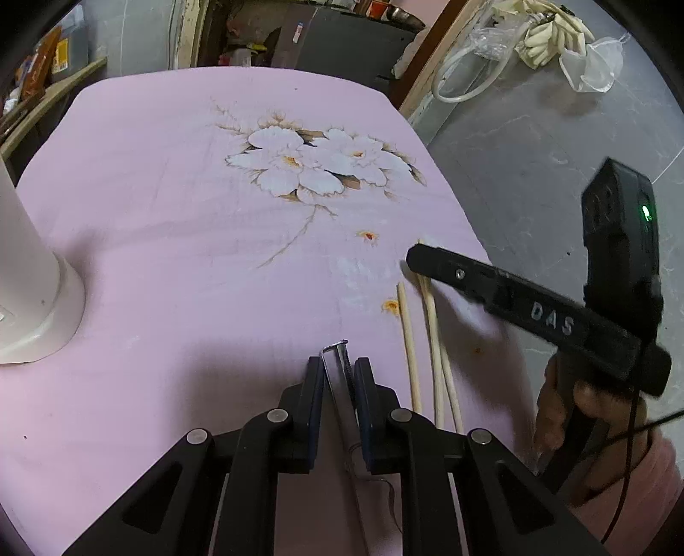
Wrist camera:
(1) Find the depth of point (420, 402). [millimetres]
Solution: 134 mm
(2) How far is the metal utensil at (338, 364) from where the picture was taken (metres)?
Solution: 0.130 m
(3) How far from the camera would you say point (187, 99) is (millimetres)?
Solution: 189 mm
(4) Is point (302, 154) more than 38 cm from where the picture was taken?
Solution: nope
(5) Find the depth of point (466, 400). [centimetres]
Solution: 14.6 cm
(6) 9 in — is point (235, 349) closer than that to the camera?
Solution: yep
